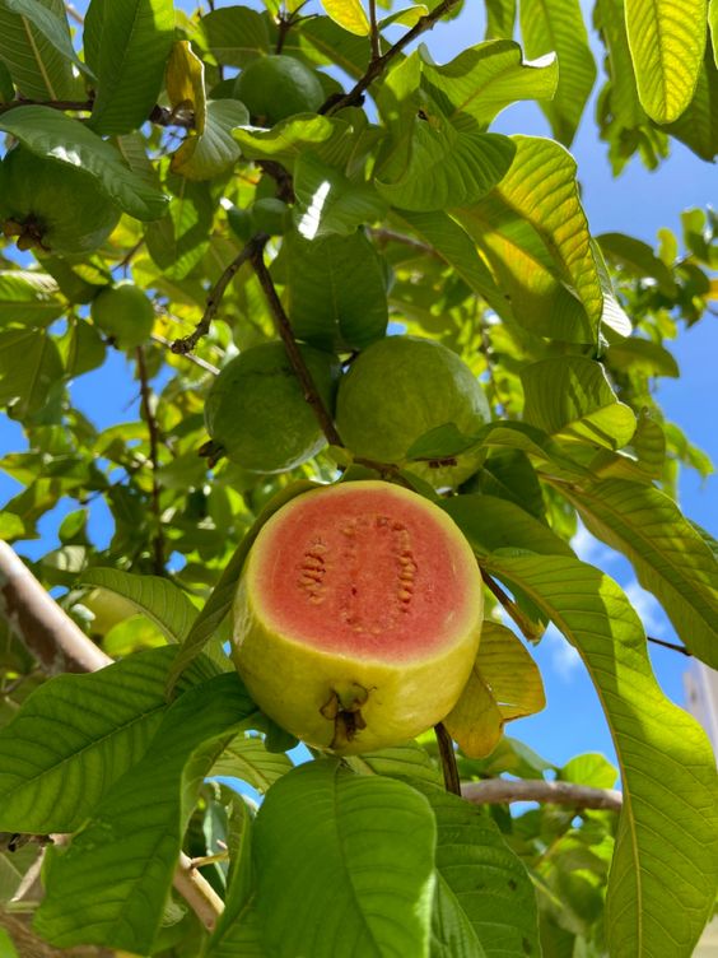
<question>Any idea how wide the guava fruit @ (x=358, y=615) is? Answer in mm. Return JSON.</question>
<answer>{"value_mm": 71}</answer>
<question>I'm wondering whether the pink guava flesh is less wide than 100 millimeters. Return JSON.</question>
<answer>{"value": true}</answer>
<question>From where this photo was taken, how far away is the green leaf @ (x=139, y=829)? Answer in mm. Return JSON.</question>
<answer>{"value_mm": 395}</answer>
